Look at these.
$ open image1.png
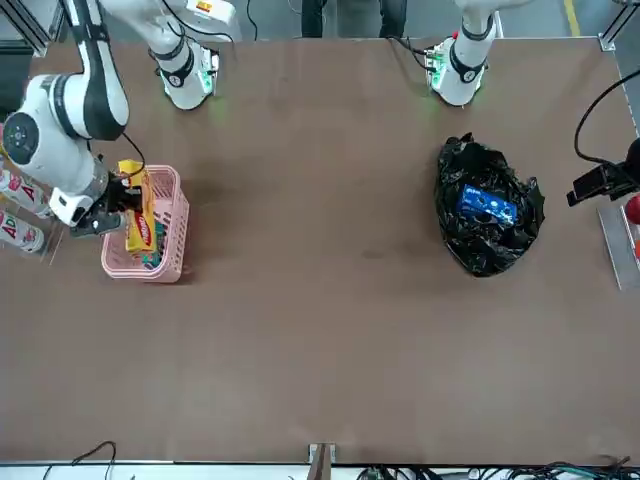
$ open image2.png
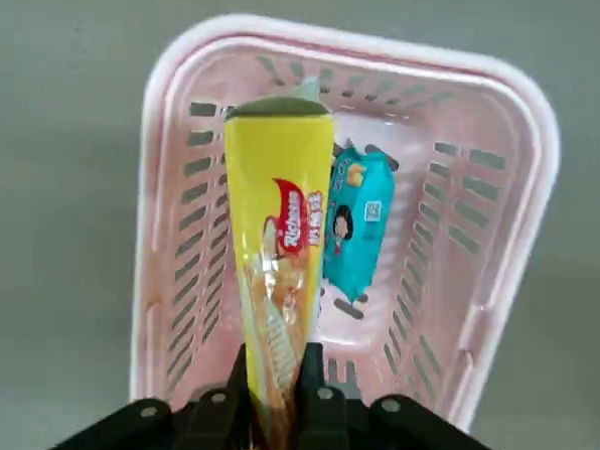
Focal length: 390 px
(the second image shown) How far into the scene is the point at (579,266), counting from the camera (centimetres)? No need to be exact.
35
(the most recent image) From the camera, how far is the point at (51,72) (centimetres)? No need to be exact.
33
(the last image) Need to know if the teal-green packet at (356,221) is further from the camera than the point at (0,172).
No
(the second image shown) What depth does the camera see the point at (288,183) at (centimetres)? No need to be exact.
12
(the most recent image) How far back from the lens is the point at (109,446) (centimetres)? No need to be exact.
9
